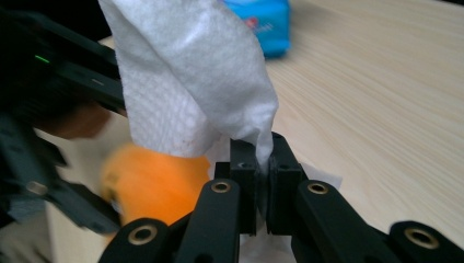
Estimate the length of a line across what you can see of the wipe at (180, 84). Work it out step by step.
True size ≈ 5.8 cm
Edge pixels: (123, 84), (270, 84)
Size in the image = 270 − 123 = 147 px
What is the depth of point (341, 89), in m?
0.279
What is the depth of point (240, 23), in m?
0.081
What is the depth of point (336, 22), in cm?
37.4
